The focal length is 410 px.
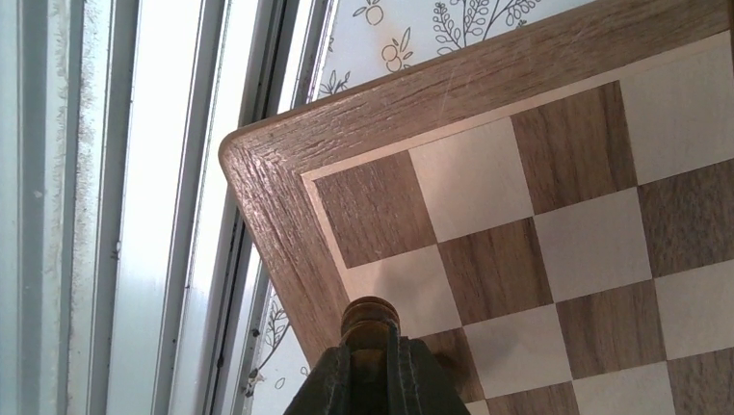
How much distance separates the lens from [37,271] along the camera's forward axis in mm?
165

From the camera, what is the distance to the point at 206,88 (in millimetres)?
145

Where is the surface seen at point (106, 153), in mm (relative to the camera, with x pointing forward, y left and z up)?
(153, 97, 20)

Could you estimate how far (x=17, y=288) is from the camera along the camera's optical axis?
168 millimetres

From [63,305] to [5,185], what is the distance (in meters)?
0.052

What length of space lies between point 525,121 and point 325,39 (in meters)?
0.071

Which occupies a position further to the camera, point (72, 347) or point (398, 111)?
point (72, 347)

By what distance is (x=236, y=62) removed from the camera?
0.142 m

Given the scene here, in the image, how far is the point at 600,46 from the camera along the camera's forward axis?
0.359ft

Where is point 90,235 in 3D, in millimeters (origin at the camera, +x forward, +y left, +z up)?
(162, 109, -11)

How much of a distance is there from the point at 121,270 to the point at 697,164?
0.664 ft

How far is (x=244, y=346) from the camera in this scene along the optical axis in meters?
0.180

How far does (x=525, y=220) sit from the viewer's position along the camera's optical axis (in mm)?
124

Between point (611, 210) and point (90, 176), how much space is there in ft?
0.590

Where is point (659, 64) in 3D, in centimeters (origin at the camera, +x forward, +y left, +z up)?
(10.9, -7.7, 3.8)

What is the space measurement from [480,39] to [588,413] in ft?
0.433

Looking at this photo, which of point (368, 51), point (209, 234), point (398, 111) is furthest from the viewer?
point (209, 234)

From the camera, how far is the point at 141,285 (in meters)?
0.167

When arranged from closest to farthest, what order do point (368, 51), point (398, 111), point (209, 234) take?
point (398, 111) → point (368, 51) → point (209, 234)

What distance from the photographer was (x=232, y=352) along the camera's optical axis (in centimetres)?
18.4

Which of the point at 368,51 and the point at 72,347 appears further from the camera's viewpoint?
the point at 72,347

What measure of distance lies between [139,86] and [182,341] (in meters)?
0.104

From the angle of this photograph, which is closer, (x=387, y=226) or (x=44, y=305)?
(x=387, y=226)
